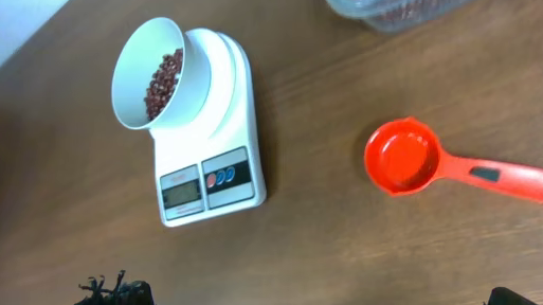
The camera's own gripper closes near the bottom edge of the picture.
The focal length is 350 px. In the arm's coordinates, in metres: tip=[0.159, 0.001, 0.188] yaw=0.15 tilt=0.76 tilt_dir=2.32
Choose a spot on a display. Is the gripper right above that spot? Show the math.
Display: pixel (181, 194)
Going straight down, the gripper lands at: (444, 262)
Offset right in the image ≈ -0.289 m
Offset up in the image ≈ 0.067 m
Image right, in the arm's axes = (cos(yaw), sin(yaw)) = (cos(0.15), sin(0.15)) = (0.989, 0.149)
Image up, in the arm's axes = (-sin(yaw), cos(yaw)) = (-0.149, 0.989)
Move = offset right · image right + offset up · image up = -0.289 · (0.989, 0.149) + 0.067 · (-0.149, 0.989) = (-0.296, 0.023) m
Goal = tip + move = (0.159, 0.001) + (-0.296, 0.023) = (-0.137, 0.024) m
Distance to move = √((-0.296)² + 0.023²) = 0.297 m
Lined up (within 0.02 m)? 0.297 ≥ 0.02, so no
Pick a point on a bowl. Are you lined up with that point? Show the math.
Bowl: pixel (158, 38)
Going straight down, the gripper lands at: (444, 262)
Offset right in the image ≈ -0.284 m
Offset up in the image ≈ 0.236 m
Image right, in the arm's axes = (cos(yaw), sin(yaw)) = (cos(0.15), sin(0.15)) = (0.989, 0.149)
Image up, in the arm's axes = (-sin(yaw), cos(yaw)) = (-0.149, 0.989)
Move = offset right · image right + offset up · image up = -0.284 · (0.989, 0.149) + 0.236 · (-0.149, 0.989) = (-0.316, 0.191) m
Goal = tip + move = (0.159, 0.001) + (-0.316, 0.191) = (-0.157, 0.192) m
Distance to move = √((-0.316)² + 0.191²) = 0.369 m
Lined up (within 0.02 m)? 0.369 ≥ 0.02, so no
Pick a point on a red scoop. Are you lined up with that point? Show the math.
Red scoop: pixel (406, 160)
Going straight down, the gripper lands at: (444, 262)
Offset right in the image ≈ -0.023 m
Offset up in the image ≈ 0.080 m
Image right, in the arm's axes = (cos(yaw), sin(yaw)) = (cos(0.15), sin(0.15)) = (0.989, 0.149)
Image up, in the arm's axes = (-sin(yaw), cos(yaw)) = (-0.149, 0.989)
Move = offset right · image right + offset up · image up = -0.023 · (0.989, 0.149) + 0.080 · (-0.149, 0.989) = (-0.035, 0.076) m
Goal = tip + move = (0.159, 0.001) + (-0.035, 0.076) = (0.124, 0.077) m
Distance to move = √((-0.035)² + 0.076²) = 0.084 m
Lined up (within 0.02 m)? 0.084 ≥ 0.02, so no
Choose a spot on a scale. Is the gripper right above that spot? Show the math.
Scale: pixel (206, 154)
Going straight down, the gripper lands at: (444, 262)
Offset right in the image ≈ -0.245 m
Offset up in the image ≈ 0.109 m
Image right, in the arm's axes = (cos(yaw), sin(yaw)) = (cos(0.15), sin(0.15)) = (0.989, 0.149)
Image up, in the arm's axes = (-sin(yaw), cos(yaw)) = (-0.149, 0.989)
Move = offset right · image right + offset up · image up = -0.245 · (0.989, 0.149) + 0.109 · (-0.149, 0.989) = (-0.259, 0.071) m
Goal = tip + move = (0.159, 0.001) + (-0.259, 0.071) = (-0.100, 0.072) m
Distance to move = √((-0.259)² + 0.071²) = 0.269 m
Lined up (within 0.02 m)? 0.269 ≥ 0.02, so no
